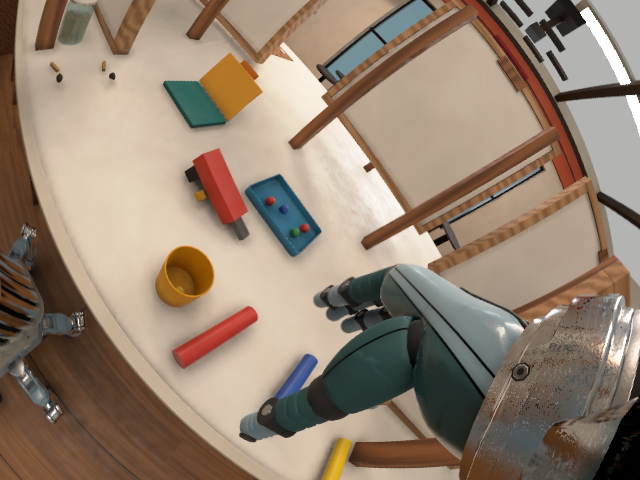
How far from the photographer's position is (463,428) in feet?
0.143

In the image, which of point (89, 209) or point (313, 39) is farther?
point (313, 39)

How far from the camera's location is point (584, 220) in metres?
0.644

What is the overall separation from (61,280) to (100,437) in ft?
2.145

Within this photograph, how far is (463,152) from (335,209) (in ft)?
2.055

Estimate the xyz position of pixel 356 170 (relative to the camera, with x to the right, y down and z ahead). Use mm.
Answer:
(195, -370, 1373)

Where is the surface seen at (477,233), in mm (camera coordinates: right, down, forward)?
(2979, -123, 4417)

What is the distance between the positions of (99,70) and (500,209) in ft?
17.441

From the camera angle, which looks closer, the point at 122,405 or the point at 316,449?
the point at 316,449

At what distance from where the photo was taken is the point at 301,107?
1.249m

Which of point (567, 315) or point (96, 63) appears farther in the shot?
point (96, 63)

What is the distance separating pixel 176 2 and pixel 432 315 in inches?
66.85

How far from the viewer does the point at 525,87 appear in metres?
0.747

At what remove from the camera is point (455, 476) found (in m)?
0.760

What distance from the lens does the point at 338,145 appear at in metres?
1.359

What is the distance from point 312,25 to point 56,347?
5.716 meters

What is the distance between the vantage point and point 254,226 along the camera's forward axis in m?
0.644

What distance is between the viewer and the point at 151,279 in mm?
394

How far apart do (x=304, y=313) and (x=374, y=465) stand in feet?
1.386

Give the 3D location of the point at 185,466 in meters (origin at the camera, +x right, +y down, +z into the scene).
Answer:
(-0.573, 0.965, 0.733)

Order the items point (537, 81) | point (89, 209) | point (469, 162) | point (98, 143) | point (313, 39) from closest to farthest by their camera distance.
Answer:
point (89, 209), point (98, 143), point (469, 162), point (537, 81), point (313, 39)

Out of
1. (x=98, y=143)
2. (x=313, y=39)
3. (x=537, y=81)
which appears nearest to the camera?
(x=98, y=143)

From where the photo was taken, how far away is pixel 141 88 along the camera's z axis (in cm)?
52.8
